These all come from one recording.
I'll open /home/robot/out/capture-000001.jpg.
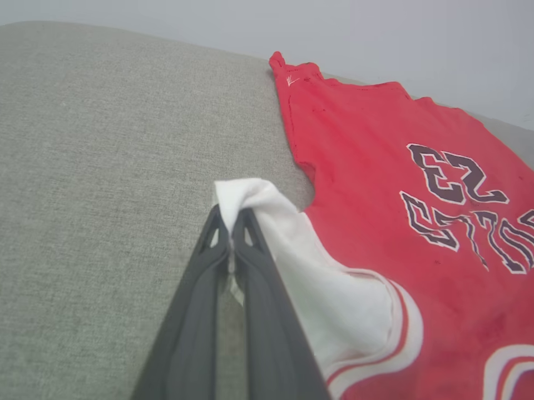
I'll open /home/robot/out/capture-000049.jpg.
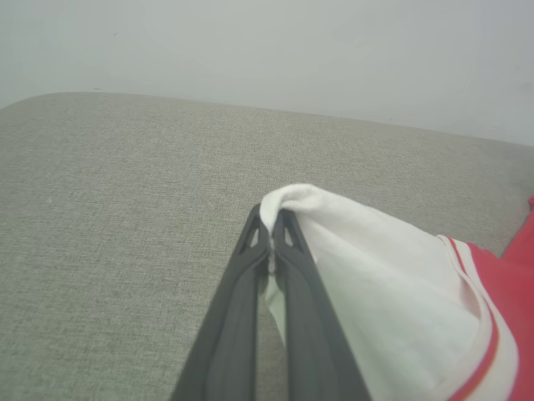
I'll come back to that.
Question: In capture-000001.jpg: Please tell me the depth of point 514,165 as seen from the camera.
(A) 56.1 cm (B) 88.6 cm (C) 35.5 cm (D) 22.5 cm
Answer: (C) 35.5 cm

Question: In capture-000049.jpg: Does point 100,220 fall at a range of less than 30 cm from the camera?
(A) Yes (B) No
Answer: (A) Yes

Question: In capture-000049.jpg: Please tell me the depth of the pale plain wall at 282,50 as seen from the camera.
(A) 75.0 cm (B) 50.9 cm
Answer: (B) 50.9 cm

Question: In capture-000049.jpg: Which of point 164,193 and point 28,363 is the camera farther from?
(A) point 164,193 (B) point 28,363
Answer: (A) point 164,193

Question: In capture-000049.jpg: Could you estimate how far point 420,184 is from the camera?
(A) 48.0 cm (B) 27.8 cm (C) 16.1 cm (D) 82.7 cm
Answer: (B) 27.8 cm

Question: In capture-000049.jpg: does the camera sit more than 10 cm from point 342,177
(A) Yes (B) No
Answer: (A) Yes

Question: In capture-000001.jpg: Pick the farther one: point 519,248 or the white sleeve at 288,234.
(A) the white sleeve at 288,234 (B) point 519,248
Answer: (B) point 519,248

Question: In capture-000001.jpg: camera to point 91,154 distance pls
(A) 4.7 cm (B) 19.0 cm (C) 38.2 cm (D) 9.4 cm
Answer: (B) 19.0 cm

